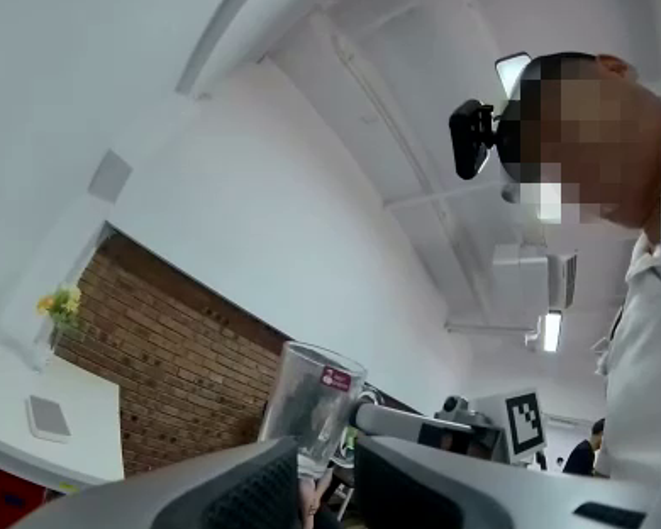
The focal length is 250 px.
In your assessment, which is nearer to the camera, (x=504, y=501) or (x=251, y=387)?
(x=504, y=501)

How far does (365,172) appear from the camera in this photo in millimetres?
2447

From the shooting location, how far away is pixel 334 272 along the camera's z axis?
205.6 centimetres

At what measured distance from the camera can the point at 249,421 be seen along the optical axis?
60.31 inches

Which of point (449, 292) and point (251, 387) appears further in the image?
point (449, 292)

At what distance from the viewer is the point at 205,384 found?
1.376 m

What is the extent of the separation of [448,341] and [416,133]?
2990 mm

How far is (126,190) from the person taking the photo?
1.067 metres

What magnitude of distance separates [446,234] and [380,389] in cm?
177.5

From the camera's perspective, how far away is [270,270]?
1656mm

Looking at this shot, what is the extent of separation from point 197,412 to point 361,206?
2115mm

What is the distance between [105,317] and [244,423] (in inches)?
43.89

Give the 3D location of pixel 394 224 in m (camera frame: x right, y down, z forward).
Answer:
(0.669, -0.433, 2.723)

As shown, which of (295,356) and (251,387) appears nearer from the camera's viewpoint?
(295,356)

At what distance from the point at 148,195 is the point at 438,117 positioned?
6.874 ft

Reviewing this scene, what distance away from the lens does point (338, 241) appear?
6.937ft

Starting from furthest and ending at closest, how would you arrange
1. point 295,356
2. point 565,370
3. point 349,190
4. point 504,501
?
point 565,370
point 349,190
point 295,356
point 504,501

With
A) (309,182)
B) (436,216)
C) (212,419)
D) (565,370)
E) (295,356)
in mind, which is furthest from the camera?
(565,370)

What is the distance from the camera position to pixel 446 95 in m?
1.768

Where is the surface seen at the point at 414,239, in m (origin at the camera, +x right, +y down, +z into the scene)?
(0.960, -0.301, 2.920)

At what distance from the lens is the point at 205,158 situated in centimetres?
141.7

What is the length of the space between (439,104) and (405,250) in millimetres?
1504

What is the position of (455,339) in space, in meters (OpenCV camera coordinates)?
(2.091, 1.196, 3.887)
